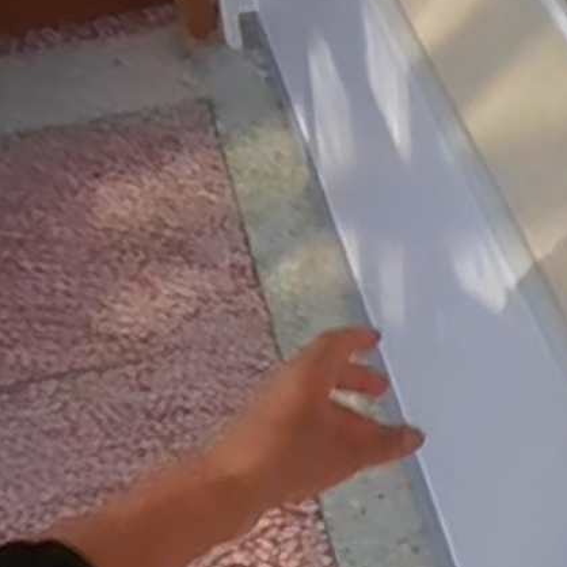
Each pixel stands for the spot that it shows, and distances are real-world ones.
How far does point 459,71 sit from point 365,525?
807 millimetres

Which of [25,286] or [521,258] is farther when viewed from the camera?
[25,286]

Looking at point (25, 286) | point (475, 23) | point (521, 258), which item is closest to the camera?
point (521, 258)

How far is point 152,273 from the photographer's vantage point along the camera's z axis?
215.3 cm

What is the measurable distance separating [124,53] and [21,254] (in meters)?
0.727

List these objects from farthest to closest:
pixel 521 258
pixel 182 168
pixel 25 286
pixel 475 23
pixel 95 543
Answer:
pixel 182 168 → pixel 25 286 → pixel 475 23 → pixel 521 258 → pixel 95 543

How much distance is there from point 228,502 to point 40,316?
168.7 centimetres

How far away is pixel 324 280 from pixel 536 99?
0.994m

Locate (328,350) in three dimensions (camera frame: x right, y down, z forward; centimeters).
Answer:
(2.4, 3.6, 55.3)

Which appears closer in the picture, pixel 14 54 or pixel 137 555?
pixel 137 555

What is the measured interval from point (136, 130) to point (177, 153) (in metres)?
0.147

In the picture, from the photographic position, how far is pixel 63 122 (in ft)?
8.403

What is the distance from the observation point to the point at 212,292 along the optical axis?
2097 millimetres

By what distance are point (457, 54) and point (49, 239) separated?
4.145 feet

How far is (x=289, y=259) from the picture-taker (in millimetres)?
2123

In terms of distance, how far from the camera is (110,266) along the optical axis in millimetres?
2172

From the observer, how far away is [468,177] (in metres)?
1.031

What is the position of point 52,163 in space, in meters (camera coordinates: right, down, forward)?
(-0.503, -0.259, 2.412)

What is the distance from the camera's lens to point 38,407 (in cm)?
192.1

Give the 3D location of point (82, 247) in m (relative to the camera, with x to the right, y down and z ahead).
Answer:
(-0.407, -0.069, 2.212)

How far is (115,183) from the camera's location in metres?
2.347

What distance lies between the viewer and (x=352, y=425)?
0.520m

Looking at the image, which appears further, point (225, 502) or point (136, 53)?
point (136, 53)
